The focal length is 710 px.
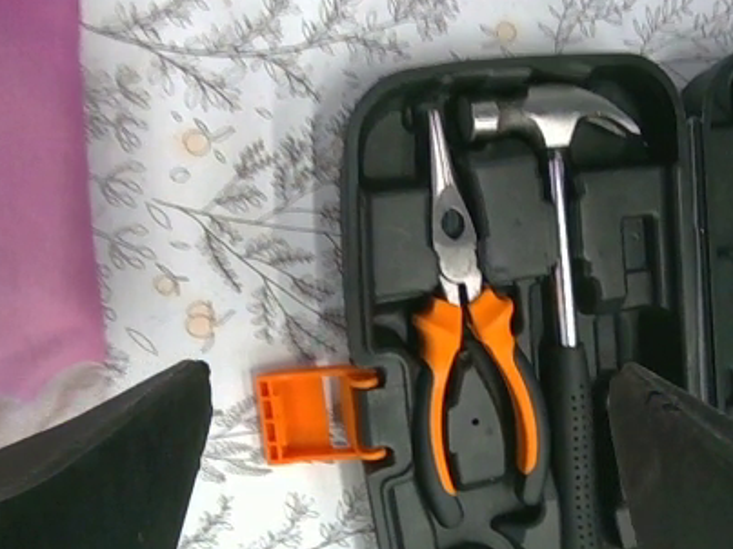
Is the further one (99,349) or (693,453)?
(99,349)

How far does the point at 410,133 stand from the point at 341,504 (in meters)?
0.155

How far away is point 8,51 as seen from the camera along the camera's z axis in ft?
0.728

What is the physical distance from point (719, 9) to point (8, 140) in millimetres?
299

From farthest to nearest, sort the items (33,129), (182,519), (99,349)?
(99,349), (33,129), (182,519)

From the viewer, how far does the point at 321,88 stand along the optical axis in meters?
0.281

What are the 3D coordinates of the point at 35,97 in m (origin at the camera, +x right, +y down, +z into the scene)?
(-0.101, -0.054, 0.226)

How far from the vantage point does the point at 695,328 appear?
0.289 meters

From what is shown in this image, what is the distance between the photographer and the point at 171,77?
0.269 meters

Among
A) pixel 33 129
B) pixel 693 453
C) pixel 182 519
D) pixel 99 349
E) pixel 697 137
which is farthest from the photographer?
pixel 697 137

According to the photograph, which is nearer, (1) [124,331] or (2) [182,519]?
(2) [182,519]

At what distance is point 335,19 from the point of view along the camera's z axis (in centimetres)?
28.0

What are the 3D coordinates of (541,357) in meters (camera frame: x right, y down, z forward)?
(0.074, 0.035, 0.296)

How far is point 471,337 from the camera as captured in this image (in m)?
0.283

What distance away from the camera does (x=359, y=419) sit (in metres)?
0.262

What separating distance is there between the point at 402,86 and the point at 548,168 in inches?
2.74

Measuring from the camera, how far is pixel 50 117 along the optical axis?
0.752 ft

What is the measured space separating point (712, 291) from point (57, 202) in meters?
0.253

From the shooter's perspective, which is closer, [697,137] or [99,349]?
[99,349]

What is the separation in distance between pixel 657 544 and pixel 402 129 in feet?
0.644

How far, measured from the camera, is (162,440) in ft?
0.409

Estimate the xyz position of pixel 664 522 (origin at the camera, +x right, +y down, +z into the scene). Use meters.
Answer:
(0.049, 0.041, 0.112)

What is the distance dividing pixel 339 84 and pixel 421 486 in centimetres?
16.1
